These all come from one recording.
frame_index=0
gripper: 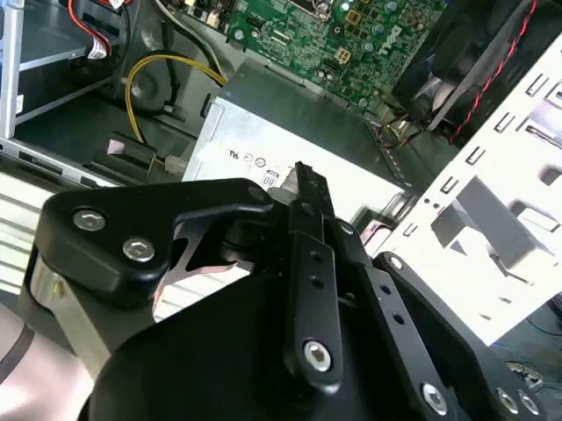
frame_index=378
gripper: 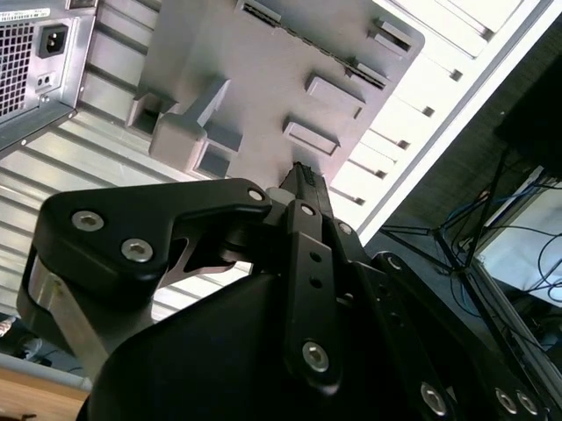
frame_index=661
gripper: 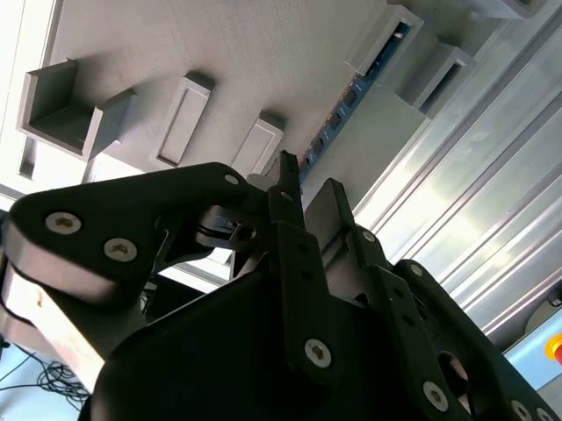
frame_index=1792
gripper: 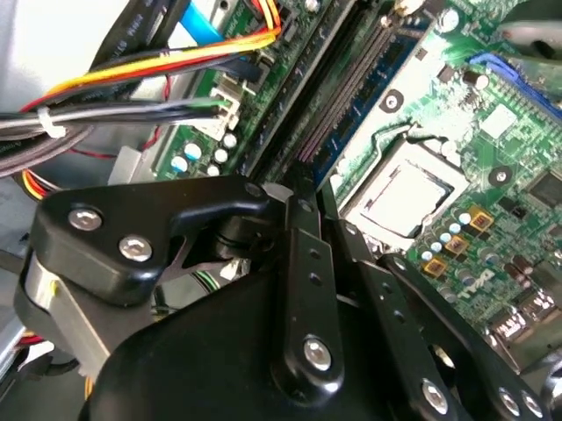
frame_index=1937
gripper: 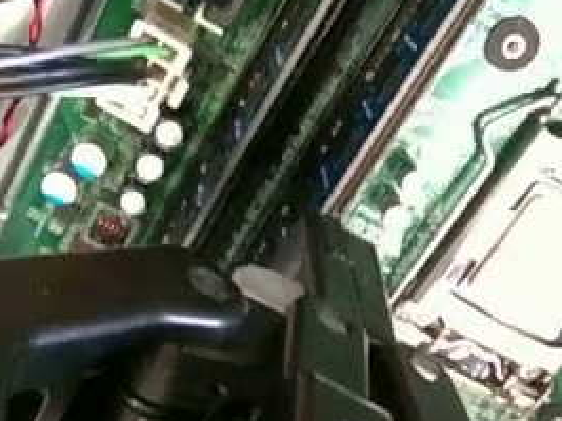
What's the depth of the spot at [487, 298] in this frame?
20.4 centimetres
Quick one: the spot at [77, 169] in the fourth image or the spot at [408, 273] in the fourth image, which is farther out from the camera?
the spot at [77, 169] in the fourth image
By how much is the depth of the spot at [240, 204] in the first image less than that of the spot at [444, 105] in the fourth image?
5.3 centimetres
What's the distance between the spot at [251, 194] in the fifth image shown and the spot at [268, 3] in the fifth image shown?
4.1 centimetres
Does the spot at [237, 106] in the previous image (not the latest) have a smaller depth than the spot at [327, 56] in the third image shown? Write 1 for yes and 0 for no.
1
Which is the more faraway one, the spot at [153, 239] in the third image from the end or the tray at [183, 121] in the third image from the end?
the tray at [183, 121] in the third image from the end
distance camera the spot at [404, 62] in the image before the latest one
13.0 centimetres
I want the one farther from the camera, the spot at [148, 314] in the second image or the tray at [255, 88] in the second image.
the tray at [255, 88] in the second image
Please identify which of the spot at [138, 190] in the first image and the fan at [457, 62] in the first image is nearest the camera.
the spot at [138, 190] in the first image
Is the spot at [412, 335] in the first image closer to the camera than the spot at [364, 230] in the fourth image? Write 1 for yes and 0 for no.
1
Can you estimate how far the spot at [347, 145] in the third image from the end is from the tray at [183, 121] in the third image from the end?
10.1 centimetres
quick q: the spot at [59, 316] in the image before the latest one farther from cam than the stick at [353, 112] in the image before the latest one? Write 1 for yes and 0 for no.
0
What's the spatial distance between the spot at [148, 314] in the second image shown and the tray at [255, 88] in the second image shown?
28.5 centimetres
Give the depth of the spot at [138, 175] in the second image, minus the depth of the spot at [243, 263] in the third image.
27.4 centimetres
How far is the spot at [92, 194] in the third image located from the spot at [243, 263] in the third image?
5.0 centimetres
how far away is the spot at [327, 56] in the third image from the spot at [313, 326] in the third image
16.4 centimetres
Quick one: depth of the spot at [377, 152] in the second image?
36.8 centimetres
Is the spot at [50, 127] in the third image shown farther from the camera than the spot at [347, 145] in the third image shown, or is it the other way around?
the spot at [347, 145] in the third image shown
